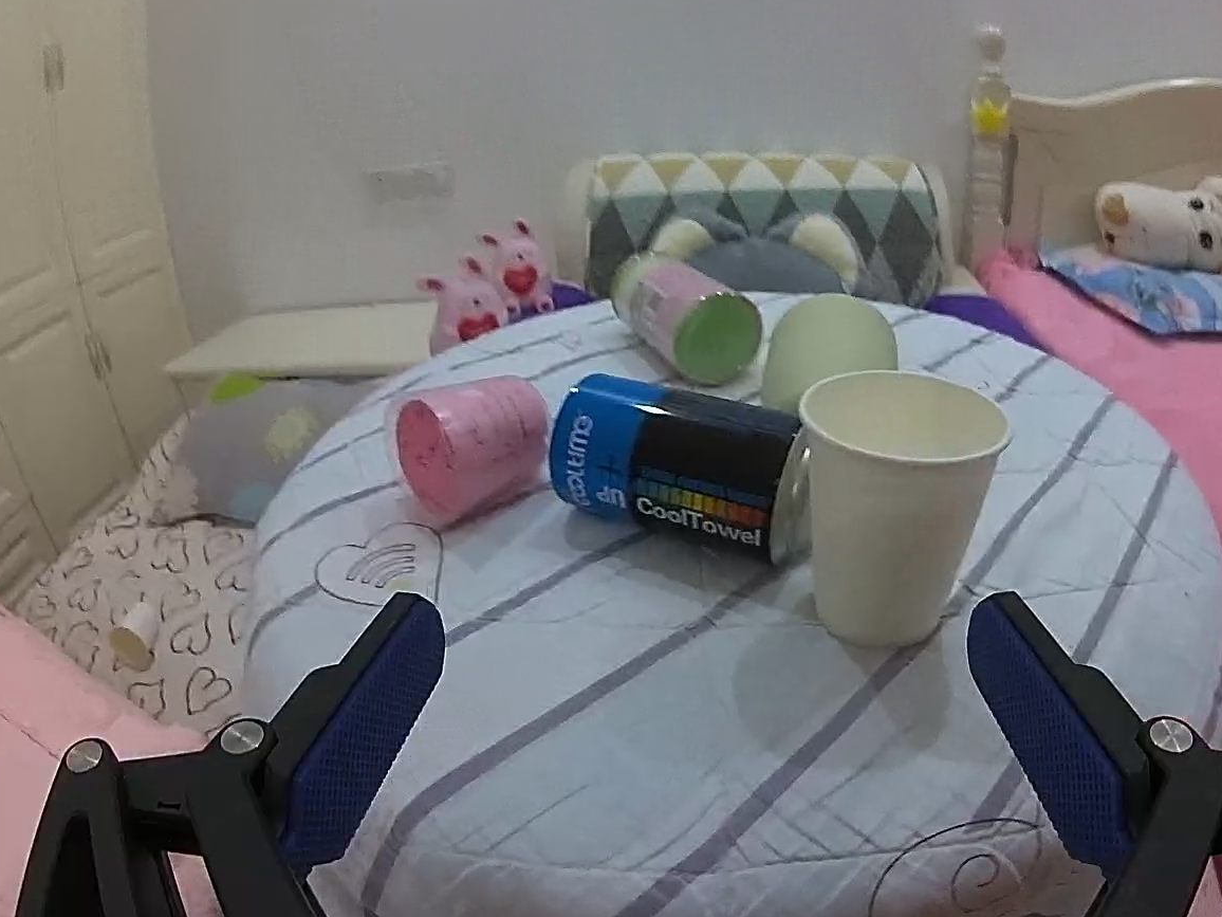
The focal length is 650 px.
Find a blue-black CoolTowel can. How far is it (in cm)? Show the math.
Location: (689, 463)
Edge pixels: (668, 531), (705, 394)
Apparent size = sqrt((705 - 668)**2 + (531 - 394)**2) = 142 px
Physical size ~ 5.8 cm
Distance = focal length * physical size / apparent size = 650 * 5.8 / 142 = 26.5 cm
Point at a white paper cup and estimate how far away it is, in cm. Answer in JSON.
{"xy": [894, 435], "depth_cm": 24.0}
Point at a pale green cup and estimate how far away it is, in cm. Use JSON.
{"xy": [830, 334], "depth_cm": 33.0}
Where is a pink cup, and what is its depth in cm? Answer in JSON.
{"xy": [465, 444], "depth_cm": 27.2}
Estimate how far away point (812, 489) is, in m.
0.21
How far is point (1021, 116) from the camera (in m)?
1.11
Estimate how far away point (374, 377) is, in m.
1.16
